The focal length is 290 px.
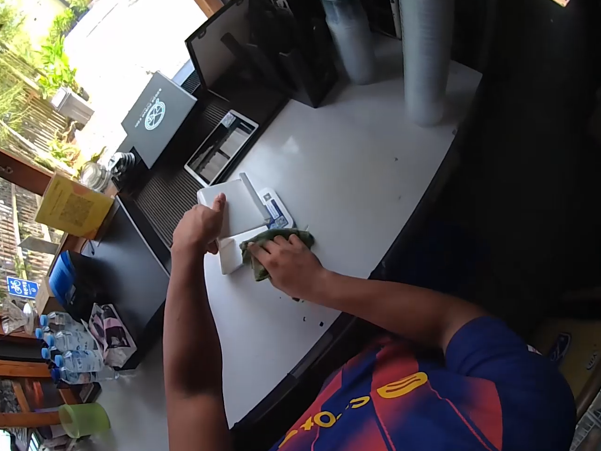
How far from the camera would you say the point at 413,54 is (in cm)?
40.2

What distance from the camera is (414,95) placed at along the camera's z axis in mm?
509

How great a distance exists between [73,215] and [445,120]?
97.4cm

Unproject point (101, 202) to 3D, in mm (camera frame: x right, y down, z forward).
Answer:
(-550, -53, 661)

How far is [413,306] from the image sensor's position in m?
0.40

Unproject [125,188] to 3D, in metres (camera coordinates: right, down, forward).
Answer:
(-0.542, -0.106, 0.769)

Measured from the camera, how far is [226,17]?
1.769ft

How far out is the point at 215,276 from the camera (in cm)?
66.0

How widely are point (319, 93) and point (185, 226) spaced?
454 mm

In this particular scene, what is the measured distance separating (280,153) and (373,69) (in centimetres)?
32.1

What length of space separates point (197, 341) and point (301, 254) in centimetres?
22.8

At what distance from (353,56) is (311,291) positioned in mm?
512

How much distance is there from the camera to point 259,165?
68.5cm

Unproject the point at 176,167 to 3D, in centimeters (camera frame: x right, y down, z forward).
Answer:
(-35.0, -16.0, 74.9)

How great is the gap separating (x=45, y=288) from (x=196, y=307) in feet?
2.01

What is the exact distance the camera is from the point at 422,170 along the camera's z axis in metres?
0.56

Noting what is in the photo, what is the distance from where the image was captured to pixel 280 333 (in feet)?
1.86

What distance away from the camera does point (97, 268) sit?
674 millimetres
